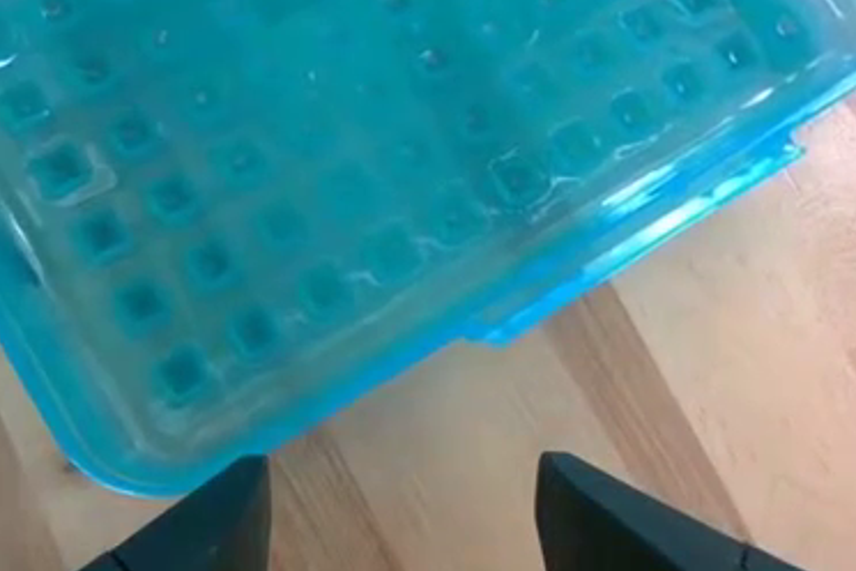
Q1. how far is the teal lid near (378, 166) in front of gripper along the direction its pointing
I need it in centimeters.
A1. 7.1 centimetres

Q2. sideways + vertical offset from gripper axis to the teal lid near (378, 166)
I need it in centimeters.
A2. Left: 0.5 centimetres; up: 4.0 centimetres

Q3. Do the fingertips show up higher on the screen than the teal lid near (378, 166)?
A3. No

